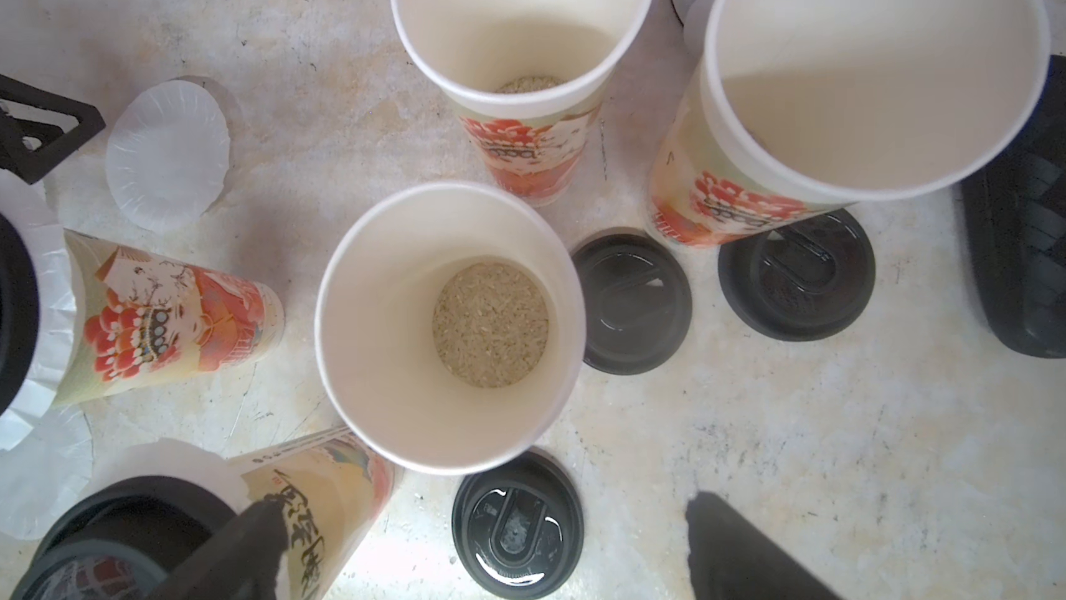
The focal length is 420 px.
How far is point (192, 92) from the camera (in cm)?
34.5
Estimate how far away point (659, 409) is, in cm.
28.4
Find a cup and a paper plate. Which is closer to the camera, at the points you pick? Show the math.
Cup: pixel (860, 4), depth ~ 13.5 cm
Paper plate: pixel (167, 147), depth ~ 35.1 cm
Comparison: 13.5 < 35.1
Answer: cup
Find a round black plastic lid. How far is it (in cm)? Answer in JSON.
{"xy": [636, 290], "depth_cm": 27.6}
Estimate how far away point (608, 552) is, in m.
0.282
